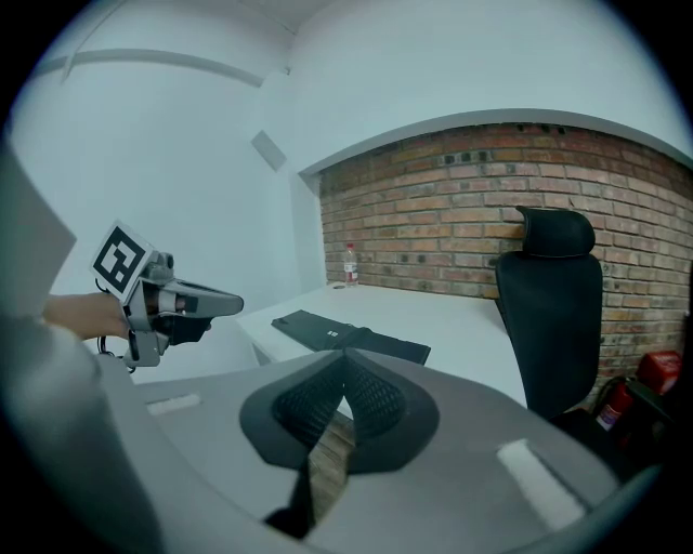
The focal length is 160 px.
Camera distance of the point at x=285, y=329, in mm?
The depth of the point at x=285, y=329 is 435 millimetres.
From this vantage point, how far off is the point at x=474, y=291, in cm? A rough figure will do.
Along the camera's viewing axis, the point at x=474, y=291 is 56 centimetres out.
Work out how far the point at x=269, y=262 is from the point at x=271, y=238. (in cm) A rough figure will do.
The 3D distance between the point at x=269, y=262 and the point at x=271, y=238 comes to 14 centimetres.
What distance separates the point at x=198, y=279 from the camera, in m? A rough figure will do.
In this image, the depth of the point at x=198, y=279 is roughly 0.61 metres.
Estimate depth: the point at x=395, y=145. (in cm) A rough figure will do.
Seen from the camera, the point at x=395, y=145 lies at a depth of 63 centimetres.
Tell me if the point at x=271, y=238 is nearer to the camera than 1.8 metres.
Yes
